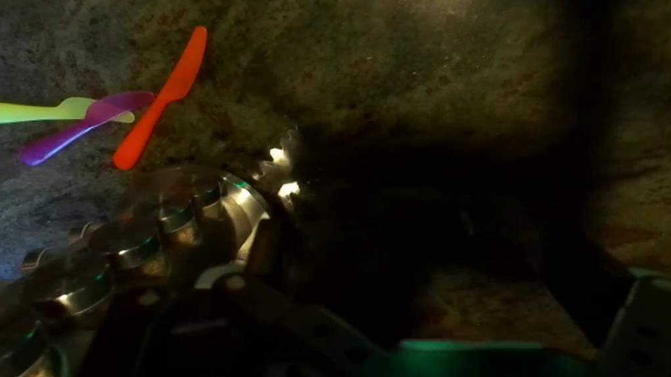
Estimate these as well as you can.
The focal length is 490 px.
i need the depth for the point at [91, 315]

About 25.3 cm

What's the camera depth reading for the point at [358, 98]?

About 45.0 cm

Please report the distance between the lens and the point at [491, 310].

About 50.6 cm

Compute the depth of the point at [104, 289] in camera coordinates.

About 26.3 cm

